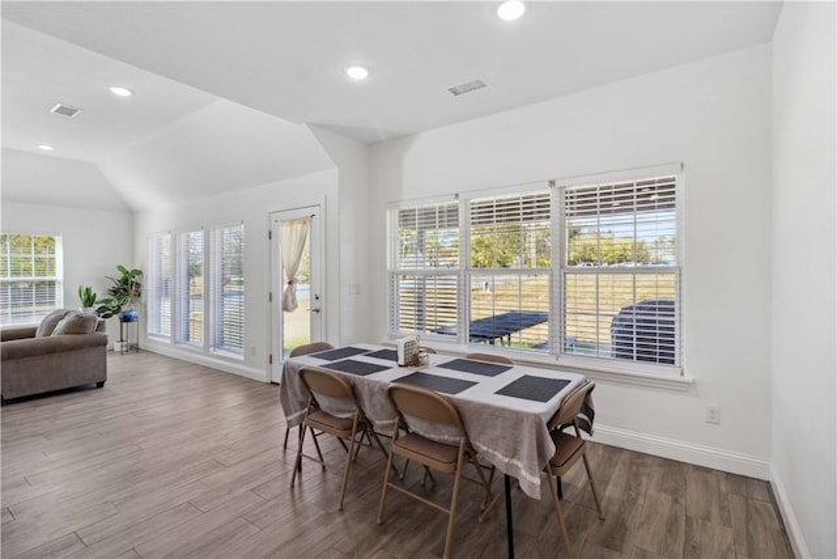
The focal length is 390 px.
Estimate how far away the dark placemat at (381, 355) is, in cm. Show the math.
Edges: (365, 354), (397, 359)
Physical size: about 26.0 cm
Size in pixels = sqrt((397 - 365)^2 + (359 - 354)^2) = 32 px
Depth = focal length * physical size / size in pixels = 390 * 26.0 / 32 = 316.9 cm
